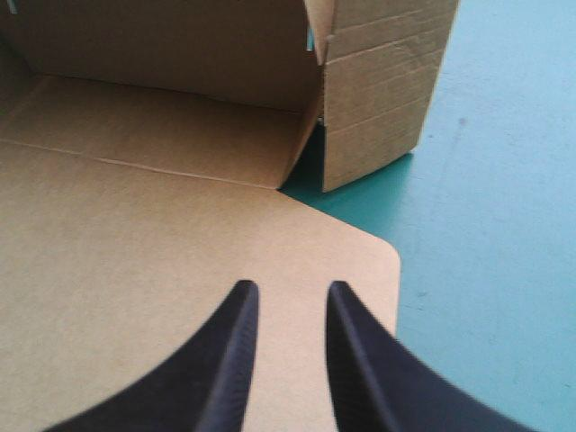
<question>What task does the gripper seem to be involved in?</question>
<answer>It seems to be handling a box's flaps, perhaps to open or close it, though the exact step isn't clear.</answer>
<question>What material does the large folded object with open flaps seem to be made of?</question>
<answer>It seems to be made of cardboard.</answer>
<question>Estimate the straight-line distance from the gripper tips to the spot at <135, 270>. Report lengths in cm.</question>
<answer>19.7</answer>
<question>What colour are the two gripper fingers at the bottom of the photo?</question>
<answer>The gripper fingers are black or dark grey.</answer>
